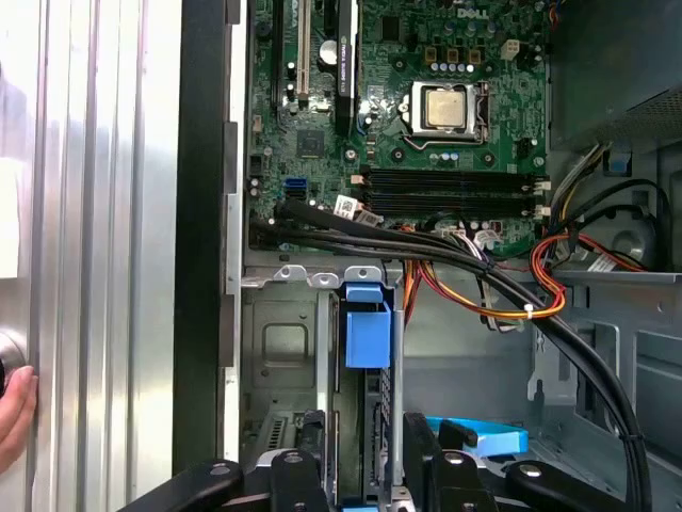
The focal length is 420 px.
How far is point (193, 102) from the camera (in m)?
0.178
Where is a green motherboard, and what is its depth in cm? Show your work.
Position in the image: (486, 47)
Endpoints: (252, 121), (545, 128)
Size in the image = √((545 - 252)² + (128 - 121)²) = 293 px
True size ≈ 24.3 cm
Depth = focal length · true size / size in the image = 420 · 24.3 / 293 = 34.8 cm
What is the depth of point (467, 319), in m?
0.363
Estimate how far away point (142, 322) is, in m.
0.346
